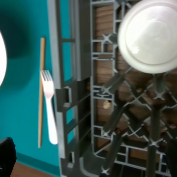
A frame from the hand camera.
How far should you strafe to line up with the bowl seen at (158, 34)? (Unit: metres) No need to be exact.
For the fingers to line up with the bowl seen at (158, 34), the hand should shift 0.05 metres right.
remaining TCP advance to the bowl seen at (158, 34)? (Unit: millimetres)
The forward offset of the bowl seen at (158, 34) from the gripper's fingertips along the gripper's pointing direction is 50 millimetres.
